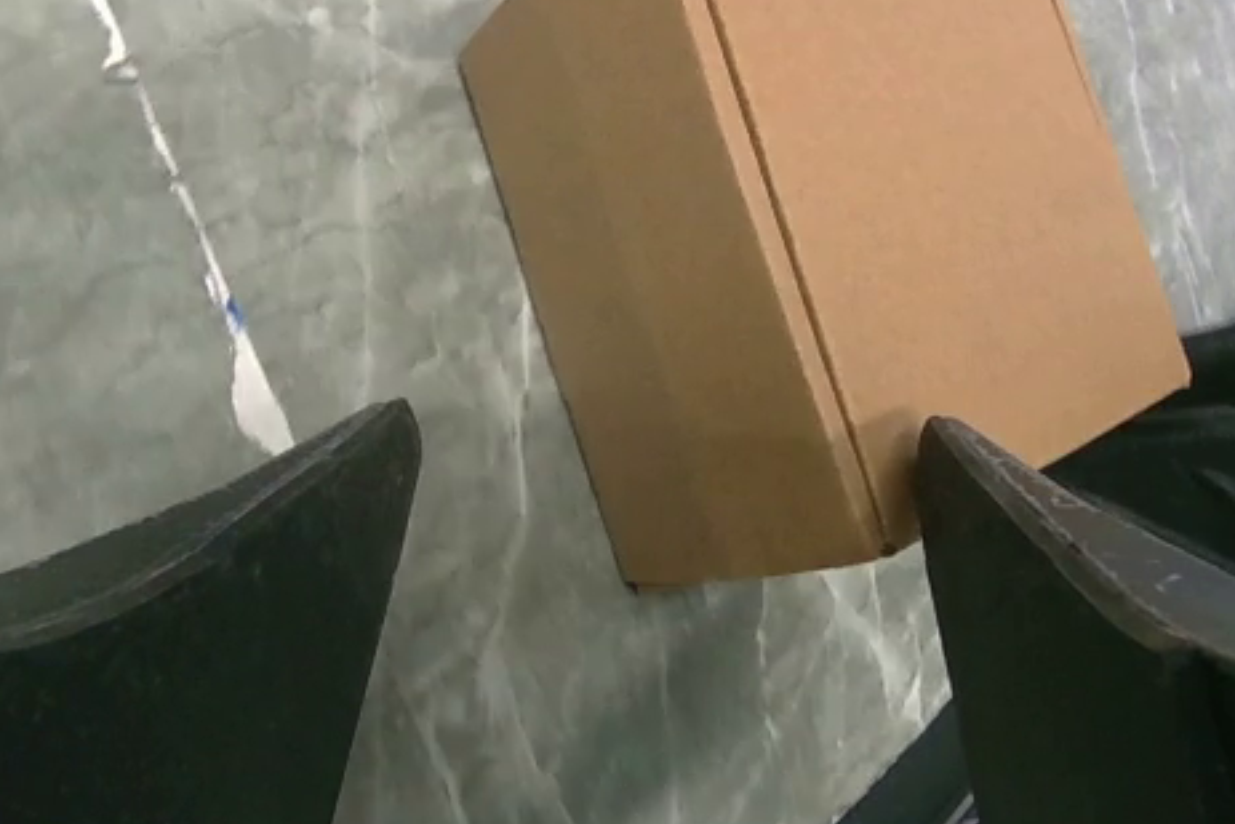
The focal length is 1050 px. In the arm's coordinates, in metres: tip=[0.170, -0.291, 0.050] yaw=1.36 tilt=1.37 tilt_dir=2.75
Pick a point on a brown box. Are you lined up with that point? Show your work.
Brown box: pixel (822, 212)
Where the gripper would land if lowered straight down: (514, 484)
Gap right in the image ≈ 0.011 m
Gap up in the image ≈ 0.030 m
Image right, in the arm's axes = (cos(yaw), sin(yaw)) = (cos(1.36), sin(1.36)) = (0.209, 0.978)
Image up, in the arm's axes = (-sin(yaw), cos(yaw)) = (-0.978, 0.209)
Move = gap right * image right + gap up * image up = 0.011 * (0.209, 0.978) + 0.030 * (-0.978, 0.209) = (-0.027, 0.017) m
Goal = tip + move = (0.170, -0.291) + (-0.027, 0.017) = (0.143, -0.274) m
Distance to move = sqrt((-0.027)^2 + 0.017^2) = 0.032 m
Lined up (within 0.02 m)? 0.032 >= 0.02, so no
